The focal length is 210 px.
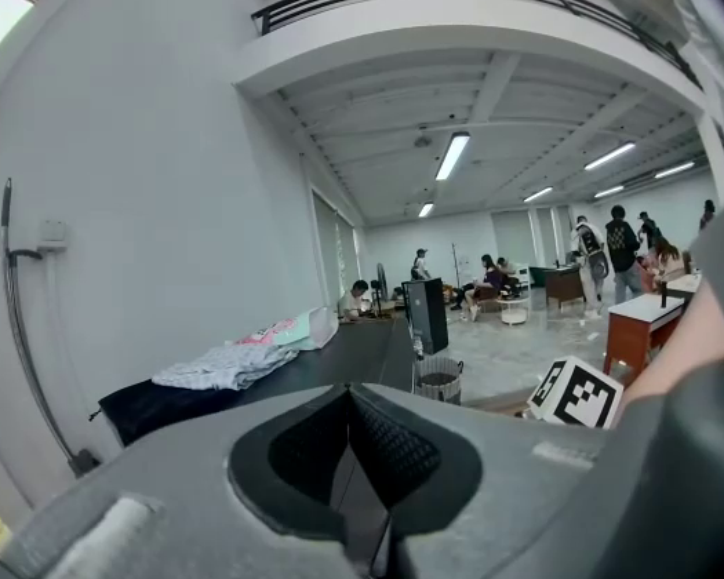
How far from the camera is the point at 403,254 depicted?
488.1 centimetres

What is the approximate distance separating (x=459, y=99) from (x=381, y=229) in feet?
11.112

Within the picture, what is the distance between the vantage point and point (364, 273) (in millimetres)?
5017

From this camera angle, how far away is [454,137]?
1.831 metres

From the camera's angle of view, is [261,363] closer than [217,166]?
Yes

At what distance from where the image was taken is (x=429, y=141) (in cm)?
181.5

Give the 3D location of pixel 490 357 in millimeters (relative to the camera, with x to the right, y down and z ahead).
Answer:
(1658, 886, 2418)

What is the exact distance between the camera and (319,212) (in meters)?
2.958

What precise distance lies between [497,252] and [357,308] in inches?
146.61

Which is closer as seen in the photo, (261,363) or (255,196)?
(261,363)

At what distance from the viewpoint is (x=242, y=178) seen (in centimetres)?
100.6

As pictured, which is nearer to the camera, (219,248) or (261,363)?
(261,363)

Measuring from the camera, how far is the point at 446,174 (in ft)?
8.937

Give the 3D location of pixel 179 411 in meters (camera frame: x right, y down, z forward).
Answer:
(-0.255, 0.178, 0.211)

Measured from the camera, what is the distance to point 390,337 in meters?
0.491

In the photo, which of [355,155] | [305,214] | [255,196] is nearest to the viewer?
[255,196]

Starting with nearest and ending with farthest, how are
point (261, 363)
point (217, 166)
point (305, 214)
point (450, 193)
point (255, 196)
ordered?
point (261, 363) → point (217, 166) → point (255, 196) → point (305, 214) → point (450, 193)

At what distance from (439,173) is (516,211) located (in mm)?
3304

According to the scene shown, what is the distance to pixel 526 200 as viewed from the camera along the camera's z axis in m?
4.196

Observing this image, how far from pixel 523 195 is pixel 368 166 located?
4277 mm

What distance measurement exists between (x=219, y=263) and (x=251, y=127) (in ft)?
3.471

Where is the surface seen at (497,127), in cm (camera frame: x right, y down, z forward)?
(180.8, -209.8, 204.3)

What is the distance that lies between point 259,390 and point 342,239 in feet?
13.234
